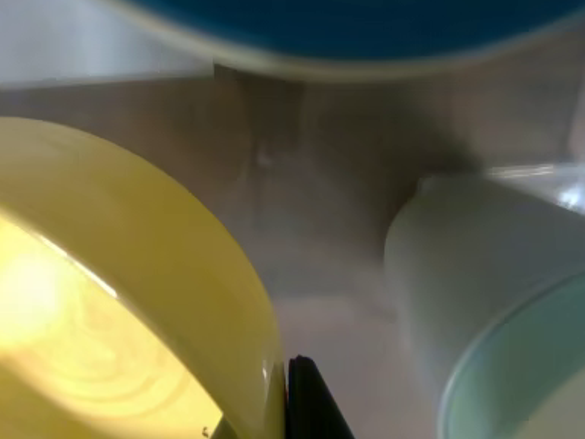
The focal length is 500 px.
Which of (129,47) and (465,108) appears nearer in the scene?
(129,47)

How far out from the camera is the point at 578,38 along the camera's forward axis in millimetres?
177

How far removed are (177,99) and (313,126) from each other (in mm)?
49

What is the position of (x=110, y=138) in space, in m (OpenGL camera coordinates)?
(-0.064, 0.028, -0.172)

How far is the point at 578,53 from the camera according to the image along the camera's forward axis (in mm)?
179

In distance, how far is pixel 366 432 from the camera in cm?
24.5

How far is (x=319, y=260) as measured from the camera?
202 millimetres

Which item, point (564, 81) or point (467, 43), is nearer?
point (467, 43)

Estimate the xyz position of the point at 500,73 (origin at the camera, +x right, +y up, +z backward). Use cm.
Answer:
(7.6, 5.3, -17.9)

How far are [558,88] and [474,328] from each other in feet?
0.38

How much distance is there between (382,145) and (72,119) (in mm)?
111

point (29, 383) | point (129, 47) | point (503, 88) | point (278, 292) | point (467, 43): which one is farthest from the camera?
point (278, 292)

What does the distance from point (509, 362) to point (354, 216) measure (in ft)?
0.33

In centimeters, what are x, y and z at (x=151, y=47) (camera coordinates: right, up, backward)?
(-4.7, 5.7, -16.1)

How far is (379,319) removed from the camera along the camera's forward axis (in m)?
0.22

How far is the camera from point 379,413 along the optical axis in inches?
9.49

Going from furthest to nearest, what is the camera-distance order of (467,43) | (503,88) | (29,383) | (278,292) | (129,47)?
(278,292) > (503,88) > (129,47) > (29,383) > (467,43)

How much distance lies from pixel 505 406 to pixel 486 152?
0.12 m

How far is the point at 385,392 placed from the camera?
0.24m

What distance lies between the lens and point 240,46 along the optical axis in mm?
101

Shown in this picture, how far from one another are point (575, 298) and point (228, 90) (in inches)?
4.78

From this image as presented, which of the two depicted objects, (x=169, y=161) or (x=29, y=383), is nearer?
(x=29, y=383)

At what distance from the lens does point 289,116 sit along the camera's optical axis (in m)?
0.18
